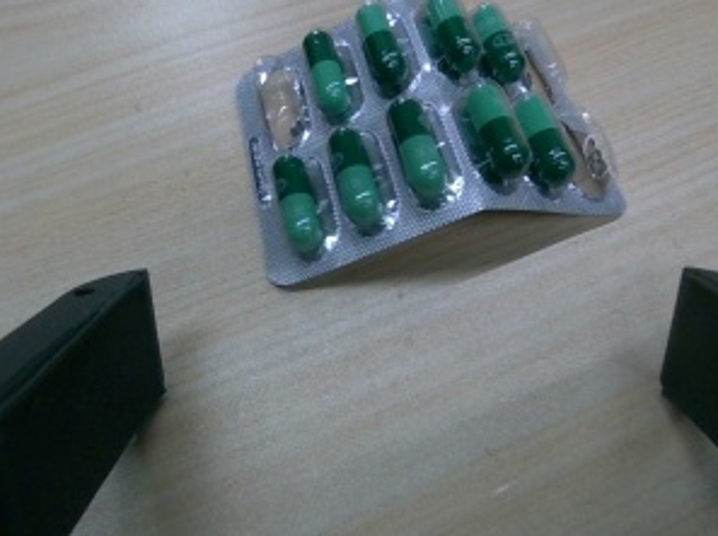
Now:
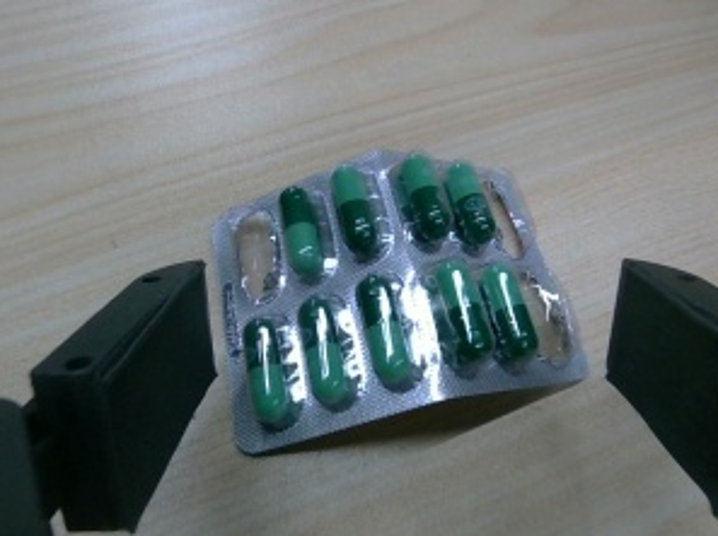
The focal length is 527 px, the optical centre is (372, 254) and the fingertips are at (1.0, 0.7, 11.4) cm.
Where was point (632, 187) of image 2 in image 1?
[664, 42]
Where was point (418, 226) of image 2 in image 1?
[446, 59]
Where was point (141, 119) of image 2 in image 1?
out of view
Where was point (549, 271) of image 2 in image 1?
[583, 117]
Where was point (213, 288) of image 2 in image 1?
[240, 144]
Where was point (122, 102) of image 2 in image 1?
out of view
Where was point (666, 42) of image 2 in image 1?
out of view
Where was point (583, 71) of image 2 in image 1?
out of view
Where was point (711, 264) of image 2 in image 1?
out of view
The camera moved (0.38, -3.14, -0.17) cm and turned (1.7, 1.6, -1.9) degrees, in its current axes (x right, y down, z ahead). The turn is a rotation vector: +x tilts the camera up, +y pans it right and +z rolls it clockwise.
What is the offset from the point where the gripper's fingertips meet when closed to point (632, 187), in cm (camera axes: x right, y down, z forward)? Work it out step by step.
Same point in image 1: (664, 42)
Lens distortion: small
With the camera's turn undone = (664, 42) rotated by (-1.7, -1.6, 1.9) degrees = (648, 72)
Parallax in y = 72 − 187 = -115 px
Pixels from centre = 72 − 254 = -182 px
Depth = (focal length × move down − pixels from centre × move ahead) / parallax = (527 × (-3.14) − (-182) × (-0.17)) / (-115) = (-1654.78 − 30.94) / (-115) = -1685.72 / (-115) = 14.7 cm
Right of the camera = (x − centre x) × depth / focal length = (632 − 372) × 14.7 / 527 = 7.3 cm
Down from the camera = (y − centre y) × depth / focal length = (187 − 254) × 14.7 / 527 = -1.9 cm
Offset = (right, down, depth) − fingertips = (7.3, -1.9, 14.7) − (1.0, 0.7, 11.4) = (6.3, -2.6, 3.3) cm
If I closed now, would that point be between the fingertips? no
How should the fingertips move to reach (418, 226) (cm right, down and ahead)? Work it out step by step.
Same point in image 1: (446, 59)
Lens distortion: small
With the camera's turn undone = (446, 59) rotated by (-1.7, -1.6, 1.9) degrees = (436, 80)
Parallax in y = 80 − 226 = -146 px
Pixels from centre = 80 − 254 = -174 px
Depth = (focal length × move down − pixels from centre × move ahead) / parallax = (527 × (-3.14) − (-174) × (-0.17)) / (-146) = (-1654.78 − 29.58) / (-146) = -1684.36 / (-146) = 11.5 cm
Right of the camera = (x − centre x) × depth / focal length = (418 − 372) × 11.5 / 527 = 1.0 cm
Down from the camera = (y − centre y) × depth / focal length = (226 − 254) × 11.5 / 527 = -0.6 cm
Offset = (right, down, depth) − fingertips = (1.0, -0.6, 11.5) − (1.0, 0.7, 11.4) = (0.0, -1.3, 0.1) cm
If I closed now, would that point be between the fingertips? maybe
